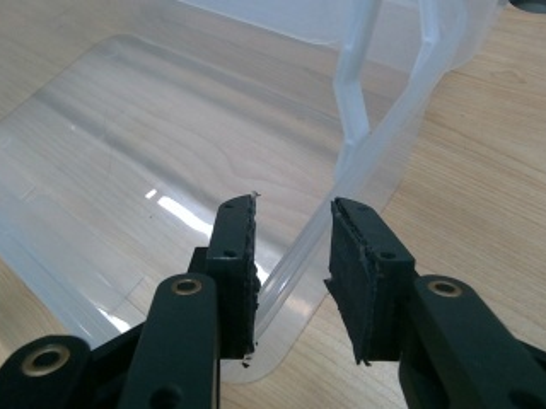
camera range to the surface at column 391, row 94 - 269mm
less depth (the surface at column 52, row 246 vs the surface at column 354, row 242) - The surface at column 354, row 242
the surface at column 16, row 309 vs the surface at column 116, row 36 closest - The surface at column 16, row 309
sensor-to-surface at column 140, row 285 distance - 213mm
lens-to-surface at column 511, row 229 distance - 203mm
